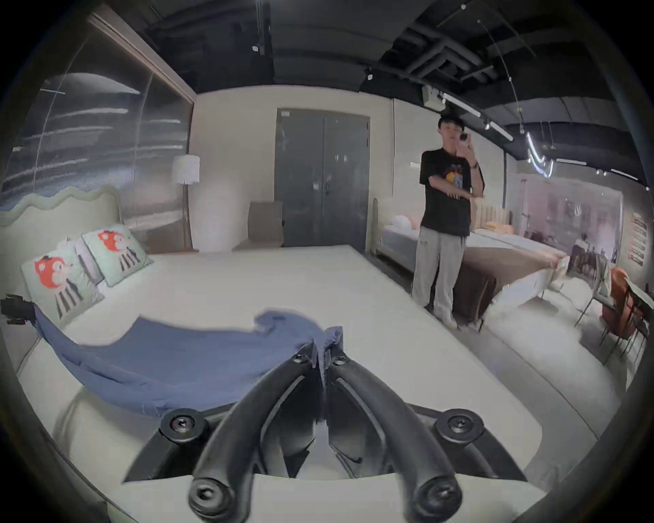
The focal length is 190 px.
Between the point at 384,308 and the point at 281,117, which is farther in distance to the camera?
the point at 281,117

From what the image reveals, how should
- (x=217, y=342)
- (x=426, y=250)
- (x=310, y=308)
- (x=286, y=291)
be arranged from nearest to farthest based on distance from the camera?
(x=217, y=342)
(x=310, y=308)
(x=286, y=291)
(x=426, y=250)

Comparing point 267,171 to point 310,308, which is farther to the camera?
point 267,171

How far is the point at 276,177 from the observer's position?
257.3 centimetres

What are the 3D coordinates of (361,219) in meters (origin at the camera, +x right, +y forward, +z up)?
(0.554, 3.021, 0.696)

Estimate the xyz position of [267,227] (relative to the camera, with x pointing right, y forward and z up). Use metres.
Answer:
(-0.610, 1.911, 0.363)

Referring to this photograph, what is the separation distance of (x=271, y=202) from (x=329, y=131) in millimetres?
1575

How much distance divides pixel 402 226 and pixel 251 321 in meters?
2.481

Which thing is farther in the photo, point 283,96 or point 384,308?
point 283,96

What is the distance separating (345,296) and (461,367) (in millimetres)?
455

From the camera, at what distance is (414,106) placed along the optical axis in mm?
2507

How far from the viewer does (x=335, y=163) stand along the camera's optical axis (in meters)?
2.667

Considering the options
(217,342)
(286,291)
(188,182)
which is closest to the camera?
(217,342)

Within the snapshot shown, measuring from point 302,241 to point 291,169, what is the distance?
1095 mm

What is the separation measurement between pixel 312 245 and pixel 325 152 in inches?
57.07

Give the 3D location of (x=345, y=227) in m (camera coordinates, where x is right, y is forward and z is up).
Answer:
(0.294, 3.020, 0.547)

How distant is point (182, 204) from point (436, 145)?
4.353m

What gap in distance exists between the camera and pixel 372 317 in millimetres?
572

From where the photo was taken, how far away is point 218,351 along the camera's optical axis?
39.3cm

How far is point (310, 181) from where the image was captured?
8.811ft

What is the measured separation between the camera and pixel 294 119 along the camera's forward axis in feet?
7.649

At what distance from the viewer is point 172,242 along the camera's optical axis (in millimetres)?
1963

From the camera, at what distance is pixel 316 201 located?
2.801 metres
